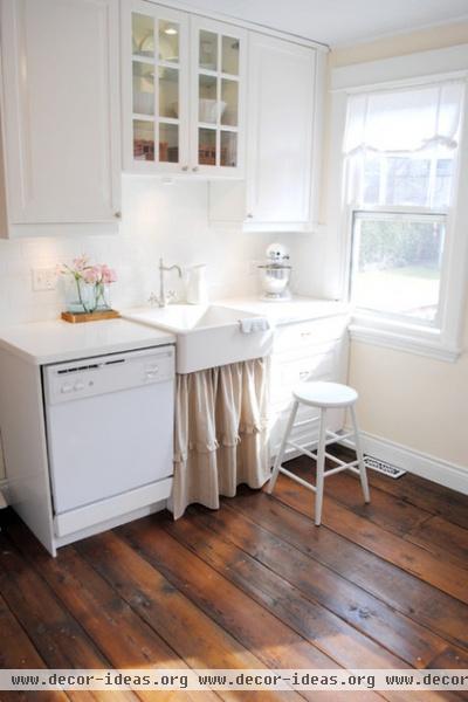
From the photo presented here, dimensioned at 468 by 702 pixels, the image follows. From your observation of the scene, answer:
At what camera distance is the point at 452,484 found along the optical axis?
3244 mm

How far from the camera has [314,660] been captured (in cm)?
204

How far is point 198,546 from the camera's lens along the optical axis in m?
2.67

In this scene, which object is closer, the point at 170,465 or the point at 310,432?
the point at 170,465

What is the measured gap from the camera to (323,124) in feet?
11.6

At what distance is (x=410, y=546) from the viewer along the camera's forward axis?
106 inches

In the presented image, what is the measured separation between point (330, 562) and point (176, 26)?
2.53 meters

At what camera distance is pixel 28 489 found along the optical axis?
268 cm

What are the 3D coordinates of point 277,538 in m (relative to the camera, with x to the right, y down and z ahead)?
(0.20, 0.86, 2.74)

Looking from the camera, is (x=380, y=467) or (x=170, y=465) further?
(x=380, y=467)

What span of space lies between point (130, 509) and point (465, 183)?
2.26 m

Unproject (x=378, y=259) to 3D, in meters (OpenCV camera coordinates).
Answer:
(0.85, -0.54, 3.49)

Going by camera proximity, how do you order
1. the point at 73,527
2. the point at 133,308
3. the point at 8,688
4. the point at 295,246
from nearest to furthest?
the point at 8,688, the point at 73,527, the point at 133,308, the point at 295,246

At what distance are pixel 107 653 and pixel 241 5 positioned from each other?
9.17ft

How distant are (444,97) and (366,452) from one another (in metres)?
2.02

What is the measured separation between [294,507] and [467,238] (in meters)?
1.61

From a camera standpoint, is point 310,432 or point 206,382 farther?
point 310,432

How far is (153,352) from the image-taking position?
8.64 feet

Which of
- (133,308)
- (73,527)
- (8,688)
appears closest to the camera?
(8,688)

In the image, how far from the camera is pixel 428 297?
328 cm

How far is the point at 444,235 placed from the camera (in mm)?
3123

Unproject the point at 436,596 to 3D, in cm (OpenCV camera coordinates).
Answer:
(81, 98, 237)

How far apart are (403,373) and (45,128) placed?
7.40ft
